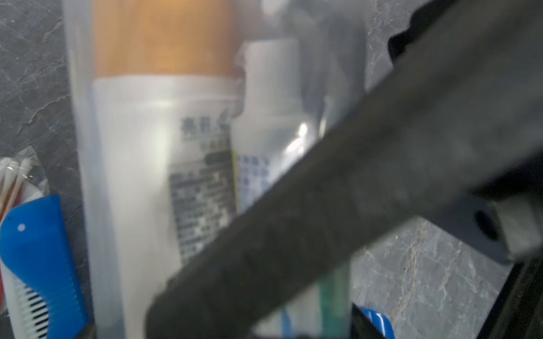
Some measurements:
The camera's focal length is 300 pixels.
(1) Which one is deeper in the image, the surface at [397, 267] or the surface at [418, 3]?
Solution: surface at [418, 3]
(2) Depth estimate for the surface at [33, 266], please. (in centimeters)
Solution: 12.7
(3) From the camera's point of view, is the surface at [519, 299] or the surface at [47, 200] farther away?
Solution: surface at [519, 299]
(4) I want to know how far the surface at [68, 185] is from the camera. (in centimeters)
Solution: 14.8
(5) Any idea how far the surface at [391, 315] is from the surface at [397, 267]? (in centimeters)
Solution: 2.9
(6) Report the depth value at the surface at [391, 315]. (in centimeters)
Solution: 21.4
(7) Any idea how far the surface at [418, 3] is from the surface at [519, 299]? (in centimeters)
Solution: 23.8
